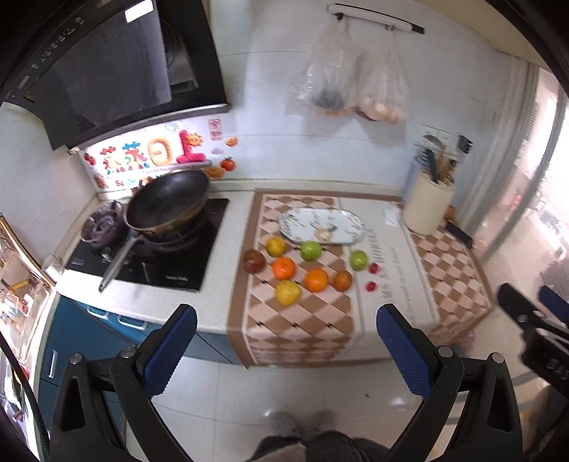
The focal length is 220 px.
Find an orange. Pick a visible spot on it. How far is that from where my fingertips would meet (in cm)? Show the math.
Where the fingertips would meet: at (285, 297), depth ≈ 13.1 cm
Orange: at (283, 267), depth ≈ 56.1 cm
Forward = object depth − fingertip depth = 56.1 − 13.1 = 43.0 cm
Right of the fingertips ≈ -0.6 cm
Down from the fingertips ≈ 3.2 cm
Distance = √(forward² + right² + down²) = √(43.0² + (-0.6)² + 3.2²) = 43.1 cm
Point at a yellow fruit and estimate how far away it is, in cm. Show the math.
Location: (287, 292)
Opposite edges: (277, 284), (297, 300)
Size in pixels = √((297 − 277)² + (300 − 284)²) = 26 px
Real size ≈ 6.2 cm
Distance from the camera = focal length × real size ÷ size in pixels = 220 × 6.2 ÷ 26 = 52.5 cm
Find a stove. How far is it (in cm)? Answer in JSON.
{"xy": [182, 268], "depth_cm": 59.6}
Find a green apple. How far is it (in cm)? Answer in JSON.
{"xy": [311, 249], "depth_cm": 59.5}
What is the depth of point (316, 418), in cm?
86.8
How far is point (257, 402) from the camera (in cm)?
94.0
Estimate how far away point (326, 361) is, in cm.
69.1
